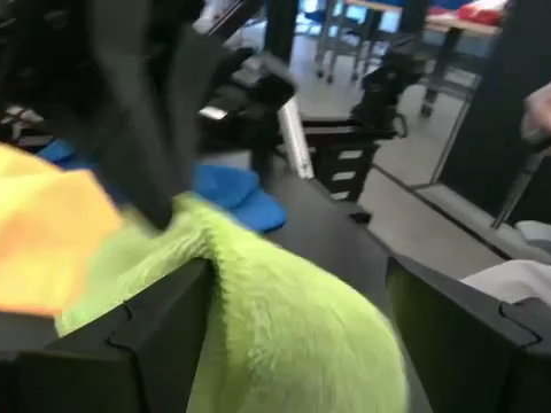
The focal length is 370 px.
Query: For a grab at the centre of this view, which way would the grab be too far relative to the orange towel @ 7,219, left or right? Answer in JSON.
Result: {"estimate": "right"}
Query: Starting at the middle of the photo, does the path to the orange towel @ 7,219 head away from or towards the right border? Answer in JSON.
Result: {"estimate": "away from"}
